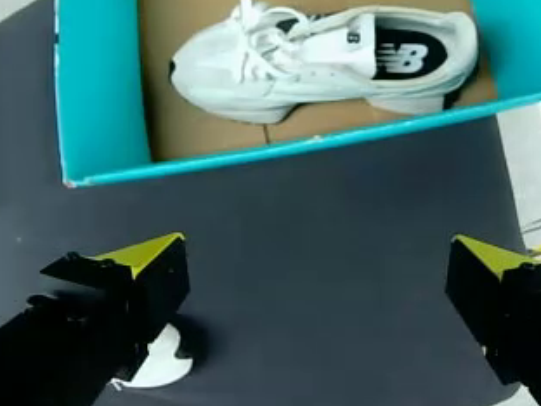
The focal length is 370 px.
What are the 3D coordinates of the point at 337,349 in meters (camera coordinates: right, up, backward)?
(0.072, -0.176, -0.407)

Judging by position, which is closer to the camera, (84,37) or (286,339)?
(84,37)

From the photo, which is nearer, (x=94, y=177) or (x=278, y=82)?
(x=94, y=177)

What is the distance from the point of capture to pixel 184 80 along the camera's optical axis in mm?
332

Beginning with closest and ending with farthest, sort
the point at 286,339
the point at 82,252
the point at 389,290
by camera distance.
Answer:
the point at 389,290, the point at 286,339, the point at 82,252

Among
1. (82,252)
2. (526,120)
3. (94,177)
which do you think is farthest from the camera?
(526,120)

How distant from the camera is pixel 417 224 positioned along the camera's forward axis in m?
0.37

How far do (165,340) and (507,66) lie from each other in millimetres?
466

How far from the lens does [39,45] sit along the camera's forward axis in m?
0.44

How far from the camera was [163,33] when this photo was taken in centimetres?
38.6

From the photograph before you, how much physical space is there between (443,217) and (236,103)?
243 millimetres

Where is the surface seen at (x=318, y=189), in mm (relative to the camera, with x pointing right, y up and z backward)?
(50, 13, -384)

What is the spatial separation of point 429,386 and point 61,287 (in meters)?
0.46

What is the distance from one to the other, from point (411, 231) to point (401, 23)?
0.701ft

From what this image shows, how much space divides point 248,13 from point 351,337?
0.36 metres

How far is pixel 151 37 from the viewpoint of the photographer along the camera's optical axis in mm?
389

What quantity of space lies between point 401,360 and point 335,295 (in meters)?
0.12

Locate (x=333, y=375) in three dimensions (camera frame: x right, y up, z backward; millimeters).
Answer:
(68, -216, -413)

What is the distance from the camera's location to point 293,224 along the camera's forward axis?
1.294 feet

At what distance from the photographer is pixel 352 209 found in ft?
1.25

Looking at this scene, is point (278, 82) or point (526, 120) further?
point (526, 120)

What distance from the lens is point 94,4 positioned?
301 millimetres

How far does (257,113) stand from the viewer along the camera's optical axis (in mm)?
344
